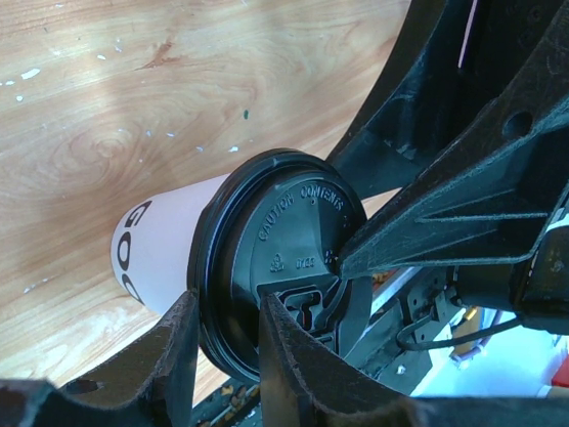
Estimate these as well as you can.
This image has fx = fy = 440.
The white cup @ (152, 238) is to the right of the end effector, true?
no

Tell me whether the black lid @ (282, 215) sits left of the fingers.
no

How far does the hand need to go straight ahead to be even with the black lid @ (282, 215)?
Approx. 26 mm.

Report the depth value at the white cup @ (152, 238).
Around 190 mm.

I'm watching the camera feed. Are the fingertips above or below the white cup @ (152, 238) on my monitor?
Below.

